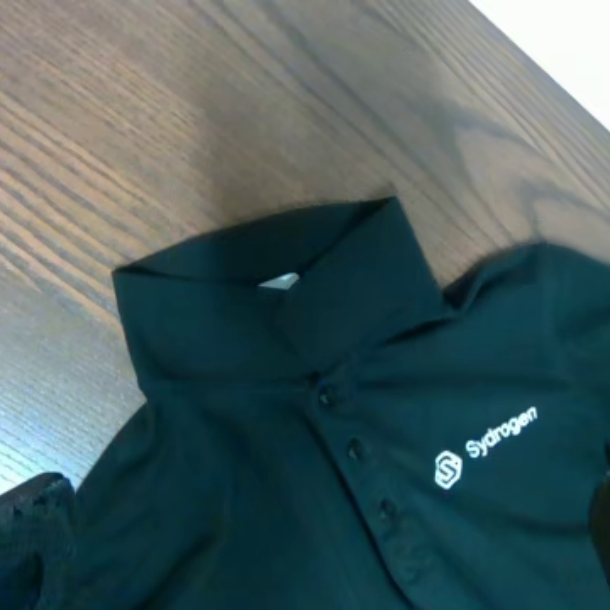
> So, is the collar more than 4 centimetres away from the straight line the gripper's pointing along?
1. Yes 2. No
1
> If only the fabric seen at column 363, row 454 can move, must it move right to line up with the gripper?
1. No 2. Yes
1
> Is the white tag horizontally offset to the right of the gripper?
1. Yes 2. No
2
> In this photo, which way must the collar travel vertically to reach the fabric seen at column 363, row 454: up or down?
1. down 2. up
1
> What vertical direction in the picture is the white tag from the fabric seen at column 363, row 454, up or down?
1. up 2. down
1
